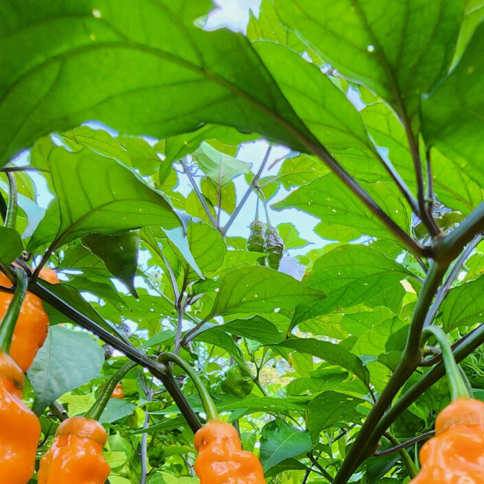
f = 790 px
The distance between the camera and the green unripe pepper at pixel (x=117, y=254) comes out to 36.9 centimeters.
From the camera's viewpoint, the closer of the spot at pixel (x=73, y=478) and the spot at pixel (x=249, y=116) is the spot at pixel (x=249, y=116).
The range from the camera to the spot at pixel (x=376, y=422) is 32.8 centimeters.
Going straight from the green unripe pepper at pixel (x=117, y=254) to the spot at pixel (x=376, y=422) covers 14.1 centimeters.
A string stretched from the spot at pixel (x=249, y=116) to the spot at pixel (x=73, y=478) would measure 16.2 centimeters.
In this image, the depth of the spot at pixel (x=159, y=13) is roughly 24.0 centimeters.
